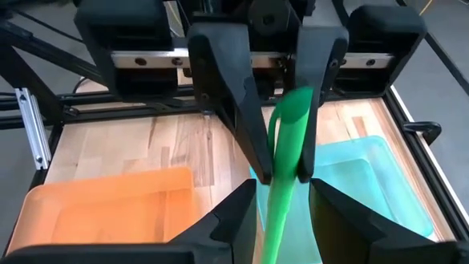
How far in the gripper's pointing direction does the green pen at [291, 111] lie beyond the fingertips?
1.4cm.

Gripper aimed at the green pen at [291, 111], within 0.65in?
No.

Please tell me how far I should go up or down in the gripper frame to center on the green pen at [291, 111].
Up: 3.0cm.

